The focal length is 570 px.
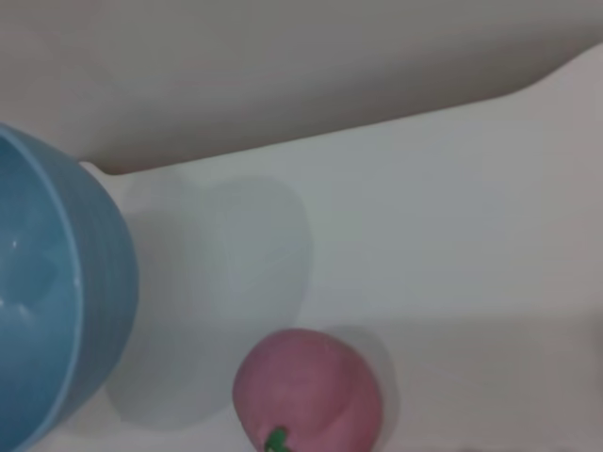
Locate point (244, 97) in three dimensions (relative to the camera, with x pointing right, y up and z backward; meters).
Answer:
(-0.044, 0.090, -0.395)

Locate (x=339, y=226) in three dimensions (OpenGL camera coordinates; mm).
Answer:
(19, 0, -333)

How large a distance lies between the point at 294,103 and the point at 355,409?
0.746 ft

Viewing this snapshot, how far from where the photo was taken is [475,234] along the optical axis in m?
0.294

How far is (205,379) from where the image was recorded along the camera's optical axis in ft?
1.085

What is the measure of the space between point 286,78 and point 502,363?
8.69 inches

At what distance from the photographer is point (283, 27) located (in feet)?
1.091

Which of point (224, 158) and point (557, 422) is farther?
point (224, 158)

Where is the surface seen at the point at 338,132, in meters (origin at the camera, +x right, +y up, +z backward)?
(0.020, 0.060, -0.361)

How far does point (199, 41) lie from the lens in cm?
34.8

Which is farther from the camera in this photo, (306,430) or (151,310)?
(151,310)

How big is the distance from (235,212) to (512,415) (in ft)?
0.672

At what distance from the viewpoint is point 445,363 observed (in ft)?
0.891

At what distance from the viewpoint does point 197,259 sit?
372 millimetres

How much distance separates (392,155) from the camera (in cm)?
33.7

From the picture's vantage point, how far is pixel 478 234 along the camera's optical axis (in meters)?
0.293

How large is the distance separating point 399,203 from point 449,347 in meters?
0.087

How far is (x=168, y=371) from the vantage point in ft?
1.132

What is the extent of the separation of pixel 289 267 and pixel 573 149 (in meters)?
0.165

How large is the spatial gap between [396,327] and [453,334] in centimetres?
2.9

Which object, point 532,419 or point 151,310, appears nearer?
point 532,419
